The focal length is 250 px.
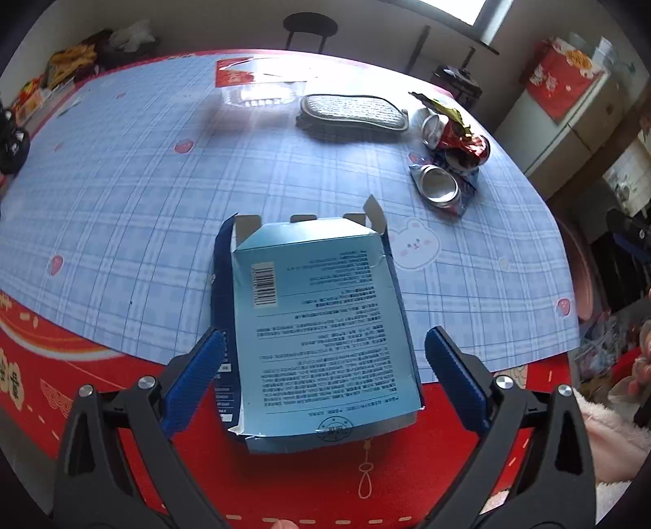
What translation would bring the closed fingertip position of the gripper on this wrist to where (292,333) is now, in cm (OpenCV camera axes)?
(-2.2, 1.3, 3.0)

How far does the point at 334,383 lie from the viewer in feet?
0.47

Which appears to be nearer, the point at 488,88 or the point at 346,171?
the point at 346,171

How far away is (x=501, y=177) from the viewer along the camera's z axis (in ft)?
1.09

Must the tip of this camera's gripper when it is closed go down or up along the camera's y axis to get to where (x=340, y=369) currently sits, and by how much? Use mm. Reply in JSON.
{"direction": "down", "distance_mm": 34}

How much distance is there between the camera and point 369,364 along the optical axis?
0.495 ft

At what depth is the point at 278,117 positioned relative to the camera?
295 mm

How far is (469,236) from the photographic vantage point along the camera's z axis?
0.26 m

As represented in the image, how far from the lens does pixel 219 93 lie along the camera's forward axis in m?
0.31

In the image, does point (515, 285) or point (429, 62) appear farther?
point (429, 62)

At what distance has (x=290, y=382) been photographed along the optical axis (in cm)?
14.4

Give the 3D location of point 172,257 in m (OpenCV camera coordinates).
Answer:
(-0.132, -0.003, 0.187)

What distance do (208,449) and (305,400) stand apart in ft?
0.29

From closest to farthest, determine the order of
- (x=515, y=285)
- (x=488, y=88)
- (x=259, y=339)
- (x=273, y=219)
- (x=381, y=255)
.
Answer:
(x=259, y=339)
(x=381, y=255)
(x=273, y=219)
(x=515, y=285)
(x=488, y=88)

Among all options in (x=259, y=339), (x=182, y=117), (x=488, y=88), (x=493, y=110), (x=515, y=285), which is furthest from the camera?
(x=493, y=110)

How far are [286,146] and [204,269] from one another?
0.560ft

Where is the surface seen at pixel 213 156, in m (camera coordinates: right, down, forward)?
(-0.126, -0.117, 0.244)

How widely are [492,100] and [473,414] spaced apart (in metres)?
2.03

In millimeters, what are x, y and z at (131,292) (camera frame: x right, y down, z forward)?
(-167, 27, 166)

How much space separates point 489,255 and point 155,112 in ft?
1.69

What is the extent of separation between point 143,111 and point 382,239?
41.5 cm

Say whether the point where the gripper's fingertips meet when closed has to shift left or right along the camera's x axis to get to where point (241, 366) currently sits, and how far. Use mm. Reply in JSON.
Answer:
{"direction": "left", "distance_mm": 55}

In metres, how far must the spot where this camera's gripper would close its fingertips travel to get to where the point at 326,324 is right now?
0.03

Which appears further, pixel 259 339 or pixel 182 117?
pixel 182 117

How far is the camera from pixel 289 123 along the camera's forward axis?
0.29 metres

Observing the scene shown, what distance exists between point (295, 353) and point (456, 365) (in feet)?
0.34

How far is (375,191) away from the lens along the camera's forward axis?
262mm
